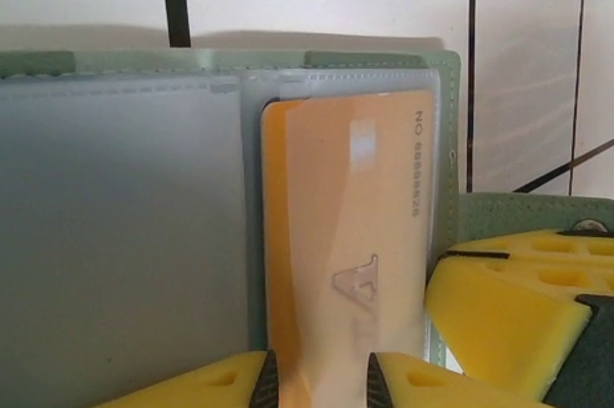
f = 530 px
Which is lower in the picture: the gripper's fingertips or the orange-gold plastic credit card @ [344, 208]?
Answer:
The gripper's fingertips.
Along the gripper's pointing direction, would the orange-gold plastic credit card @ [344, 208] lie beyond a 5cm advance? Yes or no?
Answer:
No.
